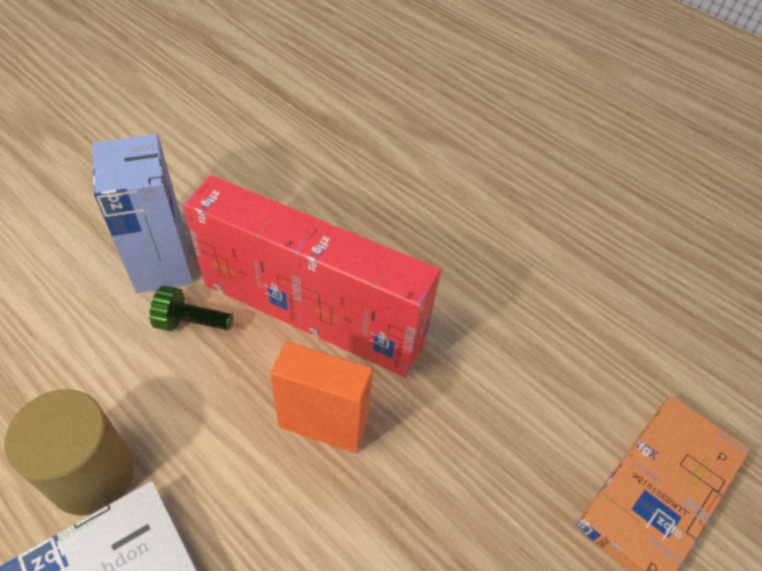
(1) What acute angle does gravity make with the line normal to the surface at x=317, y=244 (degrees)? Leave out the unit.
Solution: 0
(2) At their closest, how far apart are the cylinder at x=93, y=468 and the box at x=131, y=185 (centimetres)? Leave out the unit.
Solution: 10
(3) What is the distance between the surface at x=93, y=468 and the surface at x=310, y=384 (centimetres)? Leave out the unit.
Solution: 12
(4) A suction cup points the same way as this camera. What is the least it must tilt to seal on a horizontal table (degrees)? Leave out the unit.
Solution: 37
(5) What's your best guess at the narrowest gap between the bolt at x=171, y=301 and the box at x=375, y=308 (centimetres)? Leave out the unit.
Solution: 2
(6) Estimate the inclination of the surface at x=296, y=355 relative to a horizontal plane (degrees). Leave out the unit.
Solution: 0
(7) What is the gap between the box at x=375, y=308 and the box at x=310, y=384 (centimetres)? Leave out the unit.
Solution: 4
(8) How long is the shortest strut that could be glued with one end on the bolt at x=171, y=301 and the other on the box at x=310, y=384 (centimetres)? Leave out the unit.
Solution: 6
